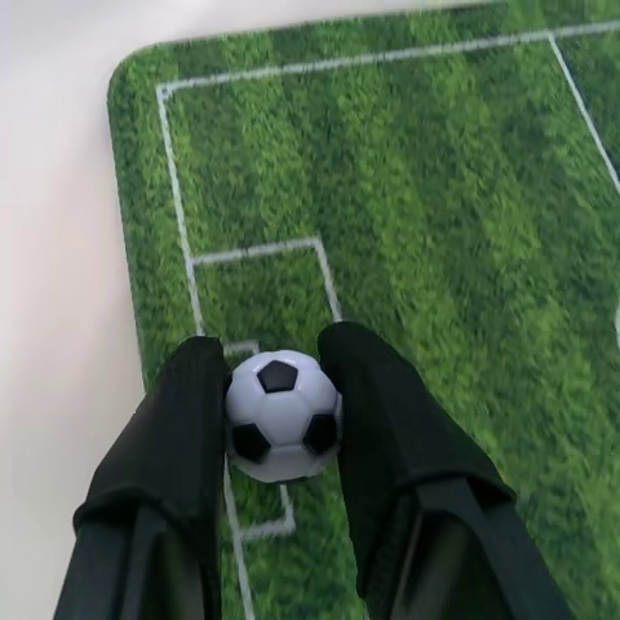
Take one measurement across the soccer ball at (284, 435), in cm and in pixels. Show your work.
Actual span ≈ 2.2 cm
Endpoints: (284, 350), (284, 482)
Span in the image = 482 - 350 = 132 px
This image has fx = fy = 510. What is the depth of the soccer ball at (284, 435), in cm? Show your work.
Distance = focal length × actual span / span in the image = 510 × 2.2 / 132 = 8.5 cm
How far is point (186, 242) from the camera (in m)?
0.119
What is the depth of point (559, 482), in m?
0.106
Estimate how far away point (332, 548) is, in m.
0.101
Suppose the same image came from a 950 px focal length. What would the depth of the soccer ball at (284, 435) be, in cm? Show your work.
Distance = focal length × actual span / span in the image = 950 × 2.2 / 132 = 15.8 cm
